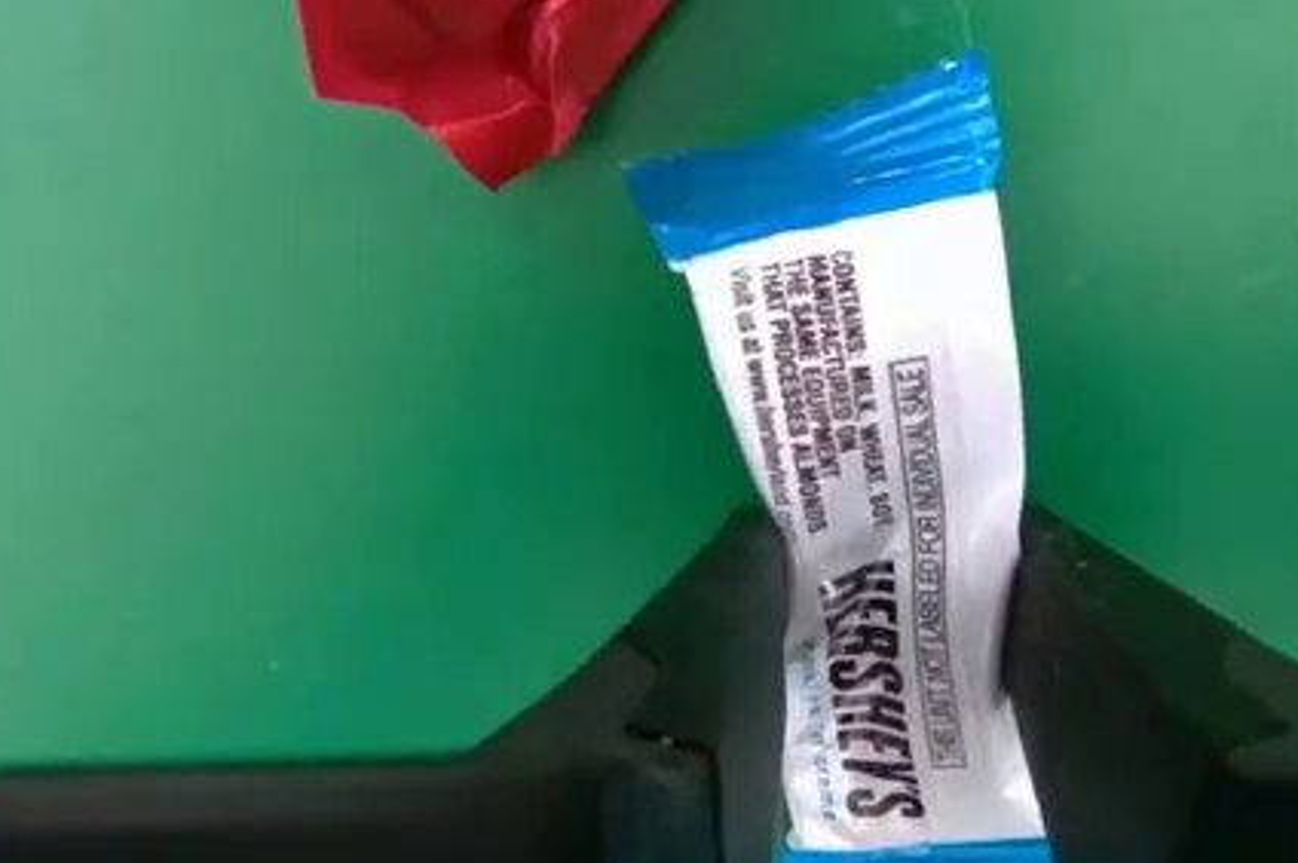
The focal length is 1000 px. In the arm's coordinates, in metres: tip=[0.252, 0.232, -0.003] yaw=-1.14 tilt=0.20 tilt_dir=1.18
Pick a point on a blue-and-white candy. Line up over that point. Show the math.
Blue-and-white candy: at (867, 515)
Spot straight below the gripper: (887, 573)
Offset right in the image ≈ -0.001 m
Offset up in the image ≈ 0.012 m
Image right, in the arm's axes = (cos(yaw), sin(yaw)) = (cos(-1.14), sin(-1.14)) = (0.418, -0.909)
Image up, in the arm's axes = (-sin(yaw), cos(yaw)) = (0.909, 0.418)
Move = offset right × image right + offset up × image up = -0.001 × (0.418, -0.909) + 0.012 × (0.909, 0.418) = (0.010, 0.006) m
Target = tip + move = (0.252, 0.232) + (0.010, 0.006) = (0.262, 0.238) m
Length of the move = √(0.010² + 0.006²) = 0.012 m
Lined up to begin with (within 0.02 m)? 0.012 < 0.02, so yes
